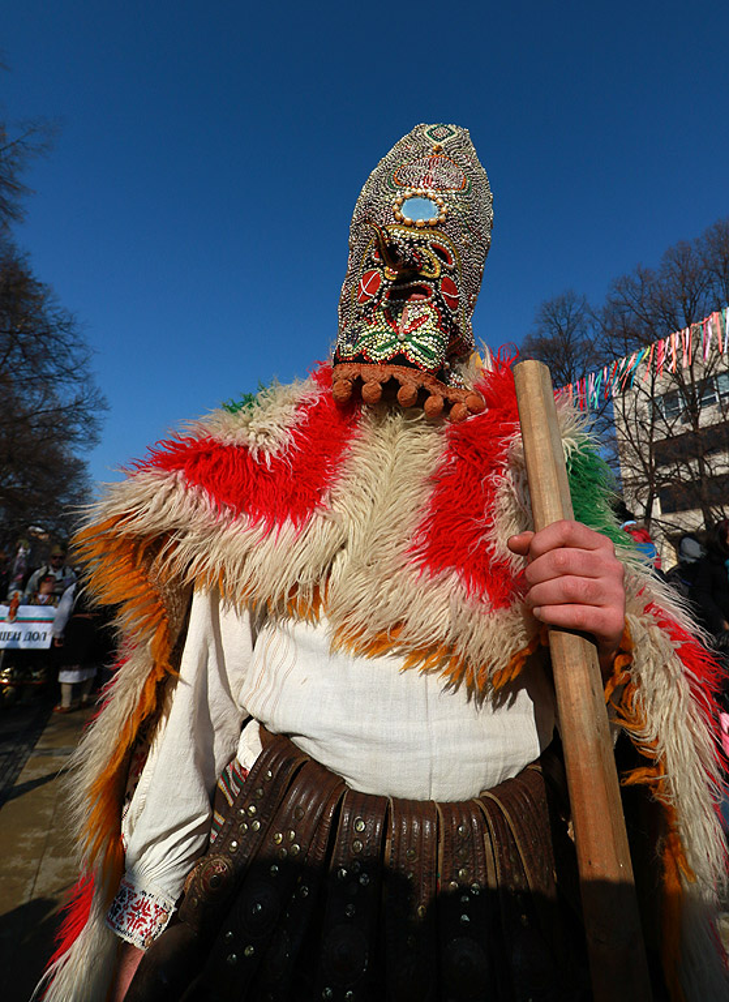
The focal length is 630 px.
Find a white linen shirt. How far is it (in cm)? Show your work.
Position in the image: (321, 722)
Edge pixels: (141, 780), (544, 679)
Size in the image = sqrt((544 - 141)^2 + (780 - 679)^2) = 415 px
Physical size ≈ 49.3 cm
Depth = focal length * physical size / size in the image = 630 * 49.3 / 415 = 74.8 cm
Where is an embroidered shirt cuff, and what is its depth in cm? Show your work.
Position in the image: (138, 915)
Edge pixels: (111, 906), (166, 923)
Size in the image = sqrt((166 - 111)^2 + (923 - 906)^2) = 58 px
Physical size ≈ 6.7 cm
Depth = focal length * physical size / size in the image = 630 * 6.7 / 58 = 72.8 cm
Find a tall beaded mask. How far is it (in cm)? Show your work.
Position in the image: (416, 275)
Edge pixels: (401, 401), (440, 124)
Size in the image = sqrt((440 - 401)^2 + (401 - 124)^2) = 280 px
Physical size ≈ 37.5 cm
Depth = focal length * physical size / size in the image = 630 * 37.5 / 280 = 84.4 cm
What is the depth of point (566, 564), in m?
0.625
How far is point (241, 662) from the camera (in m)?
0.830
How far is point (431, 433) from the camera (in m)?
0.834
